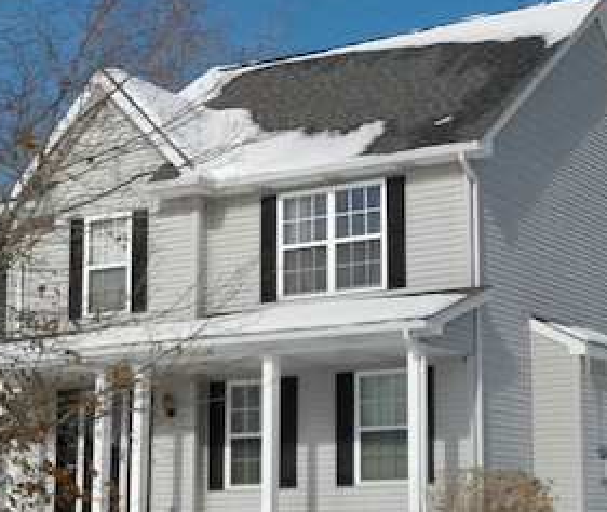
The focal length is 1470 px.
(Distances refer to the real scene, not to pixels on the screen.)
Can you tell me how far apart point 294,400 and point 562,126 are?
19.2 feet

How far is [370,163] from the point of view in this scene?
1911 centimetres

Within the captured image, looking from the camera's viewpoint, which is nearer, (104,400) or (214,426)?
(104,400)

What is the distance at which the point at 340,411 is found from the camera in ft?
62.3

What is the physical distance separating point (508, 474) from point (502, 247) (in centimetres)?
341

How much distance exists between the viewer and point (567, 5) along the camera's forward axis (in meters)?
22.5

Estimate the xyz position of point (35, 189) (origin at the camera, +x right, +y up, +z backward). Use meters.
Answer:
(-1.77, 0.44, -9.75)

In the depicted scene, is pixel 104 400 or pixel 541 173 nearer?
pixel 104 400

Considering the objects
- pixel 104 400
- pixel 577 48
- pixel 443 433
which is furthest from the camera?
pixel 577 48

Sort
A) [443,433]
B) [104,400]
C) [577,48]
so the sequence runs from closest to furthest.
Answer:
1. [104,400]
2. [443,433]
3. [577,48]

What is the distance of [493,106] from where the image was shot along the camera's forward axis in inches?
761

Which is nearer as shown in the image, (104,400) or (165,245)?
(104,400)

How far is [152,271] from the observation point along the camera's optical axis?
20902 millimetres

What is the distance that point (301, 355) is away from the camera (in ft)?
60.0

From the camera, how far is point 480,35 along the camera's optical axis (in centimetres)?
2222

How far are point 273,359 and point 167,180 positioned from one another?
3621 millimetres

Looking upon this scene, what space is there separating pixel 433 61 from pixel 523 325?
440cm

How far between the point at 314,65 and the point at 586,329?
237 inches

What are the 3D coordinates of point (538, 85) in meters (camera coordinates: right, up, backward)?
(3.31, 2.40, -20.73)

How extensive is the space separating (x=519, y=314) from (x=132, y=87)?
20.0ft

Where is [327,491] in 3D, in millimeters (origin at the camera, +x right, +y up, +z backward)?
(307, -3035, -18946)

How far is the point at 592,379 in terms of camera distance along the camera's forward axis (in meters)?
20.0

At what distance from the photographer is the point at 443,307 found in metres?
17.3
